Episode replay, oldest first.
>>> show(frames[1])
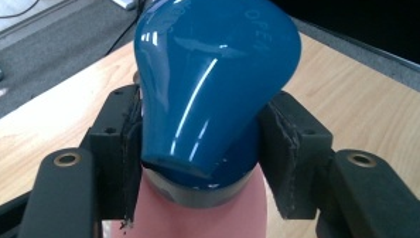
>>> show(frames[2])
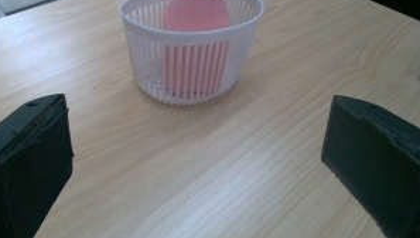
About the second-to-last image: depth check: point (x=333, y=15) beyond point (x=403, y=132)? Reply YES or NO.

YES

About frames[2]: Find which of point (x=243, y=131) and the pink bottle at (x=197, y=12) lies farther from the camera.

point (x=243, y=131)

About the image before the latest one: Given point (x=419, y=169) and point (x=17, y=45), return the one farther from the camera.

point (x=17, y=45)

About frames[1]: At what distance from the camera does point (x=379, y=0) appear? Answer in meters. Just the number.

1.182

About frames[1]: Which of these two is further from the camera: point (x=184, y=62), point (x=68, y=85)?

point (x=68, y=85)

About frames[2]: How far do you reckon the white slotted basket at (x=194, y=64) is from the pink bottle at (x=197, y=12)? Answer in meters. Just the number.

0.047

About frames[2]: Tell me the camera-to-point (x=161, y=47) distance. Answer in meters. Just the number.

0.271

